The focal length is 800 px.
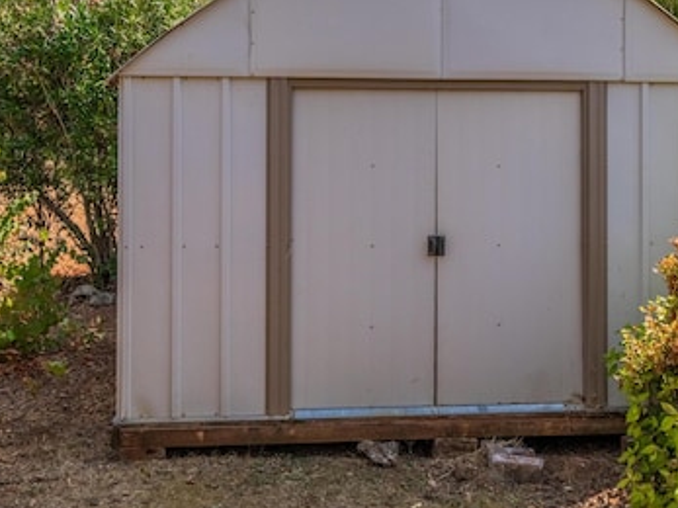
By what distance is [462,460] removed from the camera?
4033 mm

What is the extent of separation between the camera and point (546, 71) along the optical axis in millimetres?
3960

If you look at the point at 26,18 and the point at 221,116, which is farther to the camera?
the point at 26,18

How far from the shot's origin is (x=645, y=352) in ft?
10.5

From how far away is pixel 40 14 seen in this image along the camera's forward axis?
6.24 metres

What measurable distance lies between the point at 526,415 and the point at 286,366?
1.26m

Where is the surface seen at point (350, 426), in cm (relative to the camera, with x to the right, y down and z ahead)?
(7, 86, 411)

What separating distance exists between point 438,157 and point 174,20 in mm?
3324

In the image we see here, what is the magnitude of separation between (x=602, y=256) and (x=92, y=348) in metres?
3.79

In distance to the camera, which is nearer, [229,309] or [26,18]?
[229,309]

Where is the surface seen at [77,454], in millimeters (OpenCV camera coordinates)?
(-1326, 1014, 4316)

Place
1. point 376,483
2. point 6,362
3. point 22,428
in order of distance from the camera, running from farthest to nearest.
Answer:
1. point 6,362
2. point 22,428
3. point 376,483

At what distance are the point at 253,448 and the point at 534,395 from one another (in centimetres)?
148

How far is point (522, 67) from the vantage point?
156 inches

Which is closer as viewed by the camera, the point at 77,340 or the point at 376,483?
the point at 376,483

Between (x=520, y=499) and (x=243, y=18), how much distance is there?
2623mm

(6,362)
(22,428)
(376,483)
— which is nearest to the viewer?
(376,483)

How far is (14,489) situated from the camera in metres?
3.92

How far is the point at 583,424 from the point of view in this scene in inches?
163

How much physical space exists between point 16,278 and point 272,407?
6.63 feet

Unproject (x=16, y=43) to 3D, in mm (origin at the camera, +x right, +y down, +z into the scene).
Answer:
(-2469, -1627, 6298)

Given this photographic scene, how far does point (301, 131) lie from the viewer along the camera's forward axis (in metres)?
4.03

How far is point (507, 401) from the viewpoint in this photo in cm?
420
